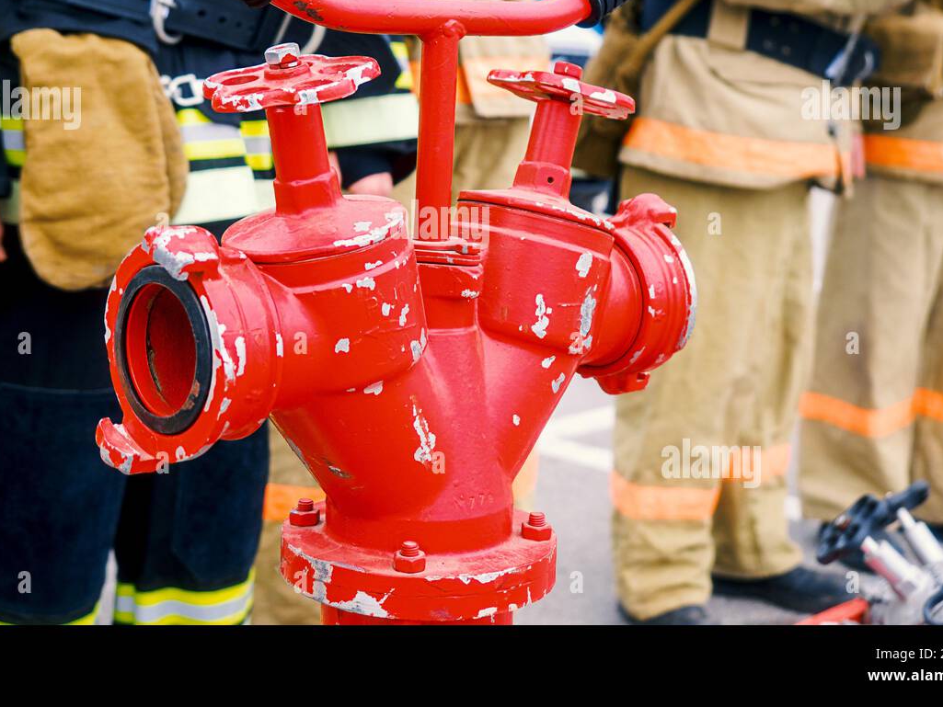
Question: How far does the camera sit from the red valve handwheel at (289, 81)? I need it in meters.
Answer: 1.31 m

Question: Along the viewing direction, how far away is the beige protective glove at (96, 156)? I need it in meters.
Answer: 1.84 m

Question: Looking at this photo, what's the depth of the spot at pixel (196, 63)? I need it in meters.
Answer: 1.94 m

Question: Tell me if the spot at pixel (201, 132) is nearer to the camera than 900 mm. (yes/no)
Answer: No

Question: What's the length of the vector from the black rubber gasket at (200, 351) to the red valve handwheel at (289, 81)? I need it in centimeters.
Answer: 19 cm

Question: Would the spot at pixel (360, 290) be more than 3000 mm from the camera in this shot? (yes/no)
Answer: No

